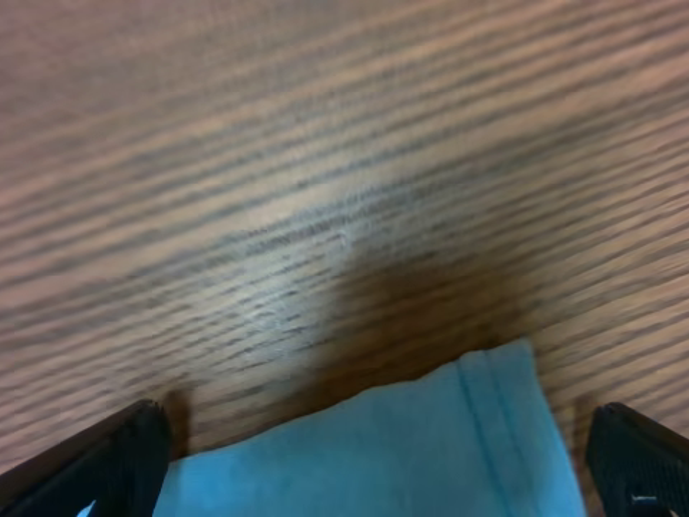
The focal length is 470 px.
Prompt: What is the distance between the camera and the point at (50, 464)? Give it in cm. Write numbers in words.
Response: seven centimetres

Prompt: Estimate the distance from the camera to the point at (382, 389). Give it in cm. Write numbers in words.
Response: ten centimetres

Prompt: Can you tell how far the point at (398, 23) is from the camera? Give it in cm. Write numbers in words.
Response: eleven centimetres

